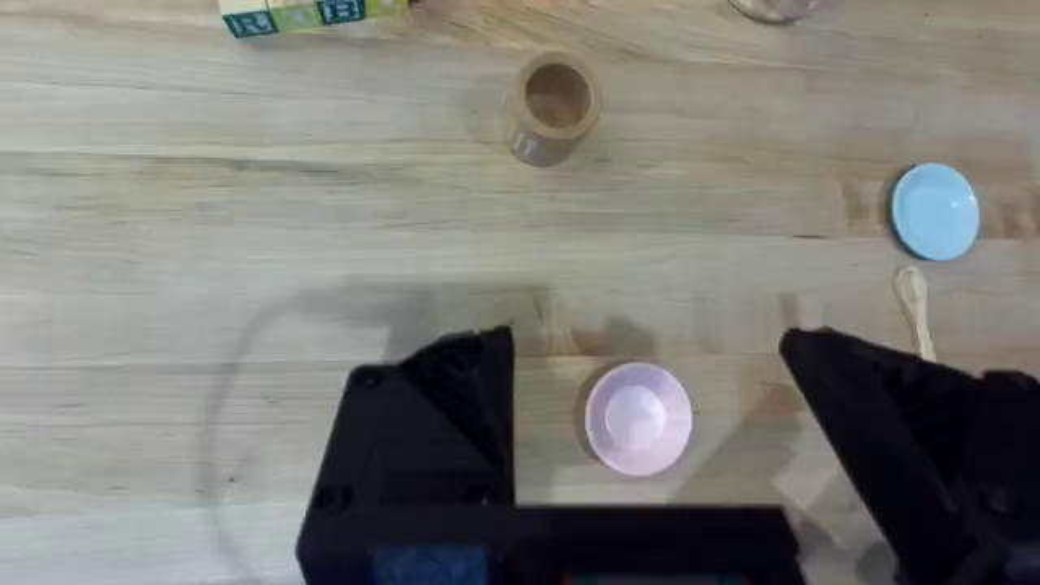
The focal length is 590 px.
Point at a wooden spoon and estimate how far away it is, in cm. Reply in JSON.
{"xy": [915, 306], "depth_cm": 47.5}
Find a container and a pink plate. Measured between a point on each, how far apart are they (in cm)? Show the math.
Container: at (554, 99), depth ~ 41.7 cm
Pink plate: at (639, 418), depth ~ 42.8 cm
Offset in the image plane ~ 23.5 cm
Depth offset = 42.8 - 41.7 = 1.1 cm
Distance = sqrt(offset in the image plane**2 + depth offset**2) = sqrt(23.5**2 + 1.1**2) = 23.5 cm
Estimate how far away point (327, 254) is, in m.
0.407
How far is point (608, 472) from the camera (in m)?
0.426
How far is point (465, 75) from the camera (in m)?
0.433
